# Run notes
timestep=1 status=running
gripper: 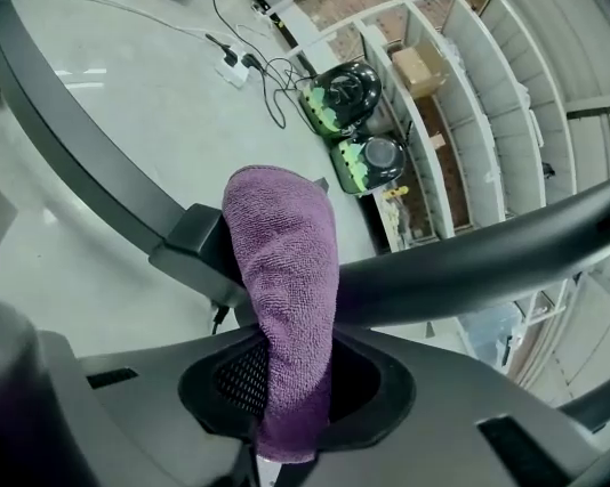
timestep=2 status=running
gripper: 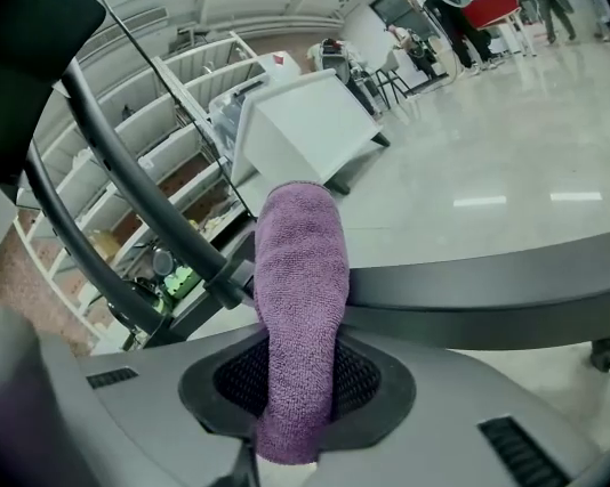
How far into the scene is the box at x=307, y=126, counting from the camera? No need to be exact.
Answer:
49 cm.
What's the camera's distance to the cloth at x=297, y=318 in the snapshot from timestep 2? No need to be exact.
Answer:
8 cm.
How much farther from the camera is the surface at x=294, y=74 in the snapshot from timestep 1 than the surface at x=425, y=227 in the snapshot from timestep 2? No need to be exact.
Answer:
61 cm.
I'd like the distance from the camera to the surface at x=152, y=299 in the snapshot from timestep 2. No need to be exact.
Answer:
87 cm.
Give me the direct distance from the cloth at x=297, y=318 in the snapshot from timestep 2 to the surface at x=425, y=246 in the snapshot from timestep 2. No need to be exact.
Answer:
22 cm.
